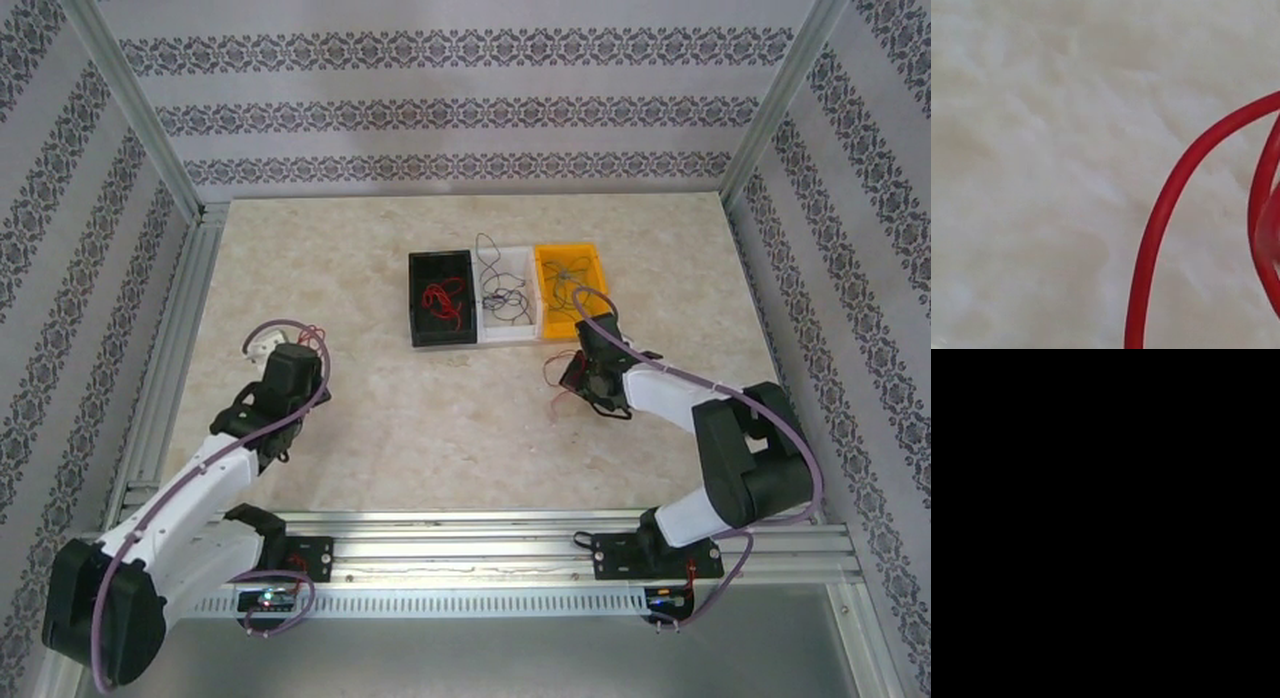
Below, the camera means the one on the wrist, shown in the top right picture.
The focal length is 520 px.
closer one? the point at (x=1271, y=74) / the point at (x=1047, y=221)
the point at (x=1047, y=221)

Tell me the distance from the camera to the point at (x=1188, y=188). No need to be exact.
0.22 m

Find the distance between the point at (x=1188, y=188) and the point at (x=1047, y=221). No need to be exact.
0.06 m

How far into the scene is the point at (x=1051, y=203), counting from the camera? No need to be exact.
0.21 m

